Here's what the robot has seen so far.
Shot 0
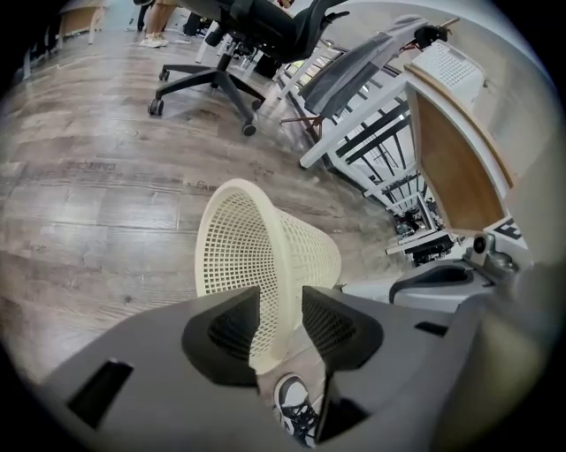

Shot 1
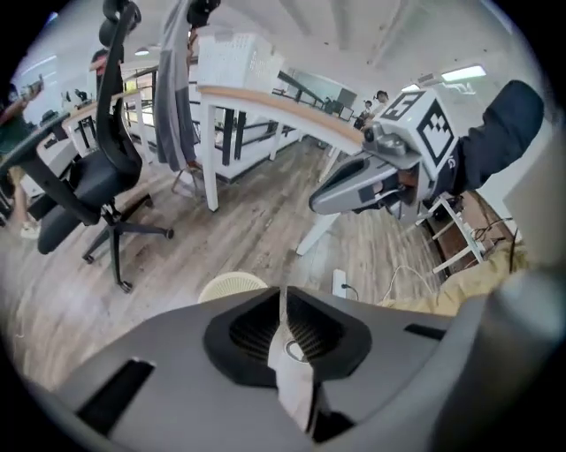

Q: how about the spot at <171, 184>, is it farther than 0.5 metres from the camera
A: Yes
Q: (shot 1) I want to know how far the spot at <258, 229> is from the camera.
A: 0.917 metres or so.
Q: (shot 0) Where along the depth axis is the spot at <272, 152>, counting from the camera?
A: 0.607 metres or so.
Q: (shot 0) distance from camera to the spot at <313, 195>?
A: Looks like 0.674 metres.
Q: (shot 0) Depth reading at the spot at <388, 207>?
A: About 2.323 metres.
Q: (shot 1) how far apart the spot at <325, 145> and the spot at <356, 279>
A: The distance is about 2.956 metres.
